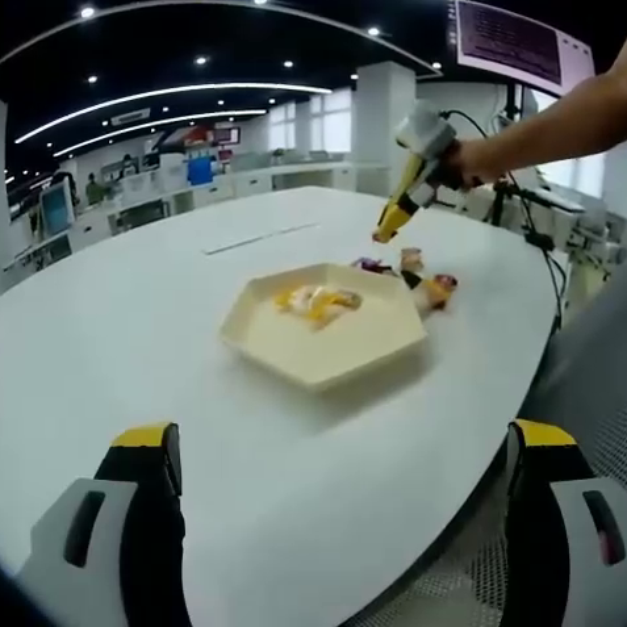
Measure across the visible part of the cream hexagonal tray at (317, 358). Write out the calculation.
True span ≈ 20.0 cm
Edges: (234, 347), (414, 304)
Span in the image = √((414 − 234)² + (347 − 304)²) = 185 px
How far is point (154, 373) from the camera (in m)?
0.25
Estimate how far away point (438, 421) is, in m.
0.21
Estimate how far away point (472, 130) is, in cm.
337.0
